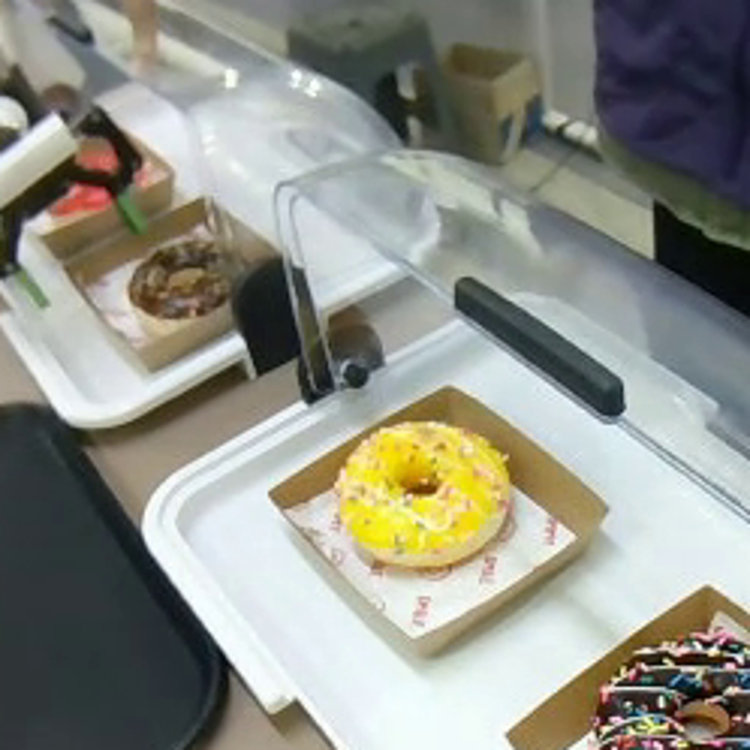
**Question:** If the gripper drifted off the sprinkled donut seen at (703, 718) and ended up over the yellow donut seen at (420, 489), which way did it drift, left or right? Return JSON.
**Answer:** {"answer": "left"}

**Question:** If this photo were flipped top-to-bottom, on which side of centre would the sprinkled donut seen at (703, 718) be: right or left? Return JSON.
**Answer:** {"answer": "right"}

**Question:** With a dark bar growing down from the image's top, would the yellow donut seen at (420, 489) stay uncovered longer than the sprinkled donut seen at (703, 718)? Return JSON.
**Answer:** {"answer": "no"}

